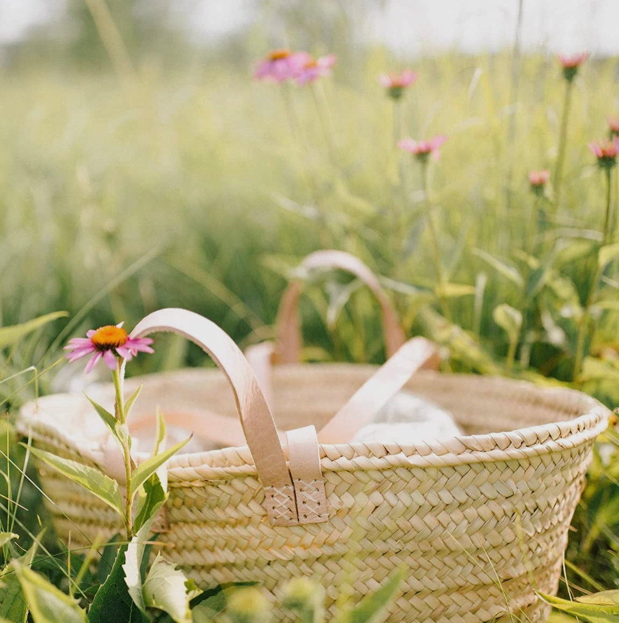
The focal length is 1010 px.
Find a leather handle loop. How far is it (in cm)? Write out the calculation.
Pixel: (243, 400)
Opposite edges: (176, 308), (296, 521)
Size in the image = √((296 - 176)² + (521 - 308)²) = 244 px
True size ≈ 17.8 cm
Distance from the camera = focal length × true size / size in the image = 1010 × 17.8 / 244 = 73.7 cm
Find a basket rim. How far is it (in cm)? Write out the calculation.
Pixel: (378, 450)
Opposite edges: (20, 432), (604, 428)
Size in the image = √((604 - 20)² + (432 - 428)²) = 584 px
True size ≈ 43.1 cm
Distance from the camera = focal length × true size / size in the image = 1010 × 43.1 / 584 = 74.5 cm
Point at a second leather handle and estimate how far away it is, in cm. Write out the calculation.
Pixel: (295, 291)
Opposite edges: (278, 318), (383, 292)
Size in the image = √((383 - 278)² + (318 - 292)²) = 108 px
True size ≈ 11.1 cm
Distance from the camera = focal length × true size / size in the image = 1010 × 11.1 / 108 = 103.8 cm
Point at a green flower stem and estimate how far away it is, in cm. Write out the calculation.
Pixel: (126, 451)
Opposite edges: (118, 357), (129, 541)
Size in the image = √((129 - 118)² + (541 - 357)²) = 184 px
True size ≈ 12.4 cm
Distance from the camera = focal length × true size / size in the image = 1010 × 12.4 / 184 = 68.1 cm
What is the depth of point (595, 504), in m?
0.88
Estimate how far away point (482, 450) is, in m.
0.73
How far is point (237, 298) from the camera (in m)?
1.33
